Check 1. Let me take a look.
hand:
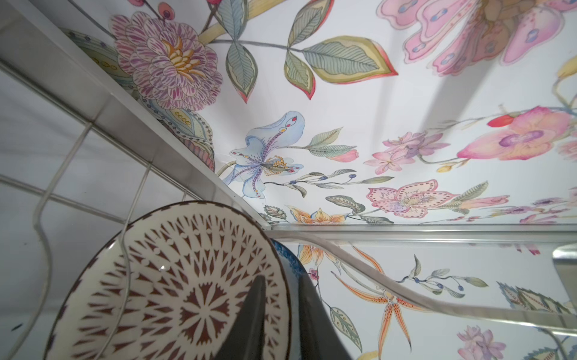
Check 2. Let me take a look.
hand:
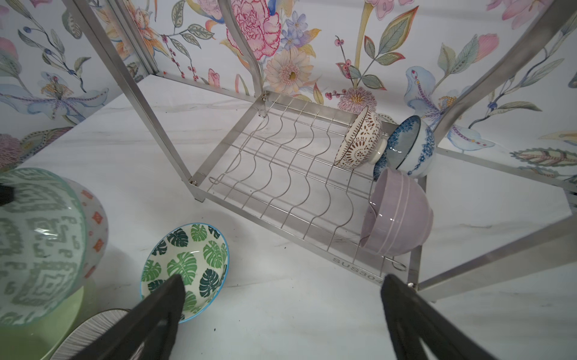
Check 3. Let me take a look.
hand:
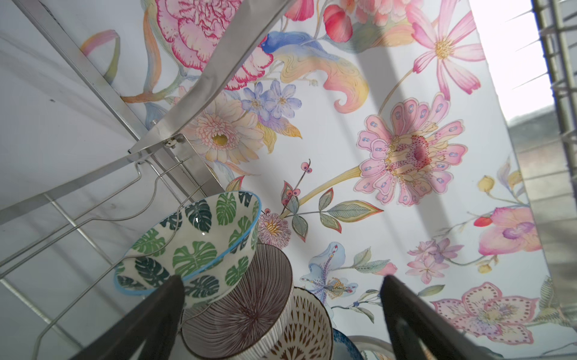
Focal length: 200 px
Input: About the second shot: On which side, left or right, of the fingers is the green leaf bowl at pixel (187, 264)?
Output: left
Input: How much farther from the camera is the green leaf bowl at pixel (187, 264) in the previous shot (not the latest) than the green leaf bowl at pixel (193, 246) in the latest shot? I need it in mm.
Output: 108mm
